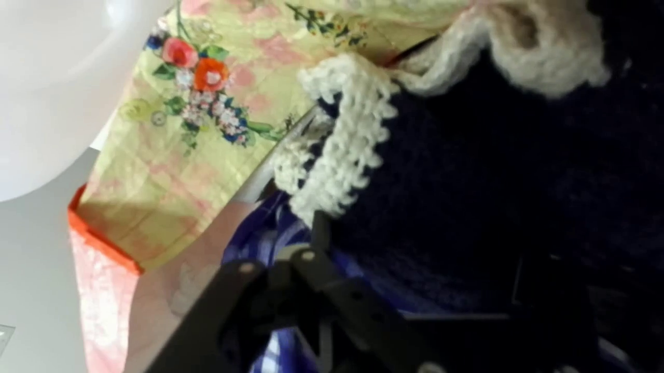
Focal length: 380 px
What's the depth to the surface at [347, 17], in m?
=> 0.124 m from the camera.
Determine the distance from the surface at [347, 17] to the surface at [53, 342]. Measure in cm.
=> It comes to 240.4 cm.
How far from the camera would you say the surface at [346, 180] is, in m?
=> 0.132 m from the camera.
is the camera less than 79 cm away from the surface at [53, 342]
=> No
